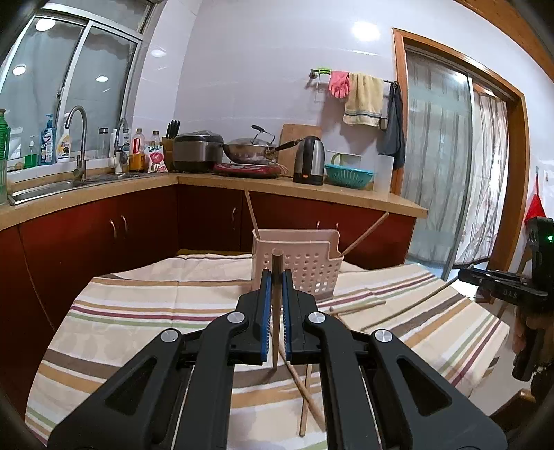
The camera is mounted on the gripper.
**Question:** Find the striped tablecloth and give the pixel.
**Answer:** (139, 312)

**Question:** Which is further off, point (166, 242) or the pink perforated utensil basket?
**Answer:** point (166, 242)

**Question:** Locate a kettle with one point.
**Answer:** (310, 159)

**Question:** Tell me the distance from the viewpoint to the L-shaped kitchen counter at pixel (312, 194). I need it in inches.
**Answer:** 31.7

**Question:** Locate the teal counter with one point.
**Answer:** No teal counter visible

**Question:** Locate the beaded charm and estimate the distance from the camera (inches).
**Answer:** Not in this picture

